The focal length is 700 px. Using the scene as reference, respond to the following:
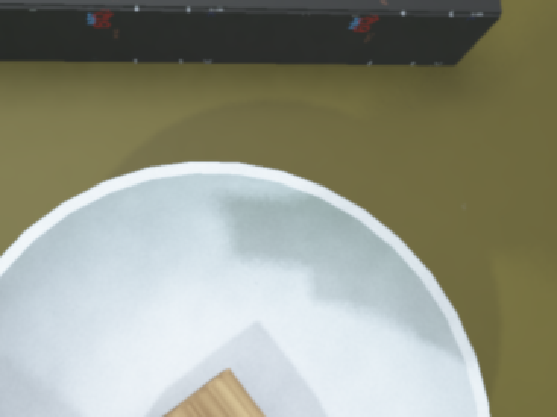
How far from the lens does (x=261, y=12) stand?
0.21 metres

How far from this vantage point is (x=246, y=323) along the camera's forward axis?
21.1 centimetres

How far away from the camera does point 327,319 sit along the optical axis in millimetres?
206

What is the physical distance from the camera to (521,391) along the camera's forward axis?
228 mm

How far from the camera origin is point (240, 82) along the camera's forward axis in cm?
23.8

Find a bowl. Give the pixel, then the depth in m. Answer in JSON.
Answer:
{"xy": [157, 332], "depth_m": 0.205}
